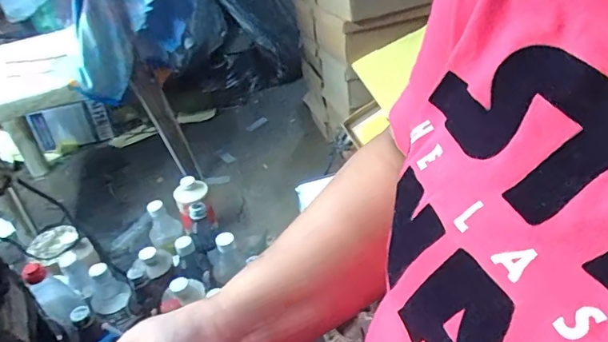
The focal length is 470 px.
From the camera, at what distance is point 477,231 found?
16.8cm

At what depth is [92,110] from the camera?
1.43 meters

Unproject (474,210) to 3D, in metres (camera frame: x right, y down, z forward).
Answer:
(0.063, 0.015, 0.172)

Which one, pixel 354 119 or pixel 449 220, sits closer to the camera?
pixel 449 220

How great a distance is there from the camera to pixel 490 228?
0.538ft

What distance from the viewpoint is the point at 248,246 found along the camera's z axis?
1.04 m

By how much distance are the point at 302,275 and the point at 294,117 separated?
1194mm

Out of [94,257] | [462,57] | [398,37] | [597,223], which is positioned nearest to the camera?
[597,223]

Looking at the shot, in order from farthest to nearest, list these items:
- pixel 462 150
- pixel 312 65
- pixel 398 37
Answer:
pixel 312 65 > pixel 398 37 > pixel 462 150

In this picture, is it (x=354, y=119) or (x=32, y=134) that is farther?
(x=32, y=134)

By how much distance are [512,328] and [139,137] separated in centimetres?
148.5

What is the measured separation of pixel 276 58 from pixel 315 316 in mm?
1471

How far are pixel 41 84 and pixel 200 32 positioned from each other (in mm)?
475

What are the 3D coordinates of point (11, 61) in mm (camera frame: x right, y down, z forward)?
(-678, -255, 1080)

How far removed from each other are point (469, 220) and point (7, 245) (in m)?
1.20

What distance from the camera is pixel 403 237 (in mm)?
207

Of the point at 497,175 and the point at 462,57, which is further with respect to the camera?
the point at 462,57

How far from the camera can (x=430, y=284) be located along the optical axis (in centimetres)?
18.2

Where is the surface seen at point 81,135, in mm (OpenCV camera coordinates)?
(-702, -112, 1469)

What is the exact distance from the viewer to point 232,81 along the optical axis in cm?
157.4

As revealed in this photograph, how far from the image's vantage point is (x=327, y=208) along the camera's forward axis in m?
0.34

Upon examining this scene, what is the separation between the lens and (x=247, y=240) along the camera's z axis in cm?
106.1
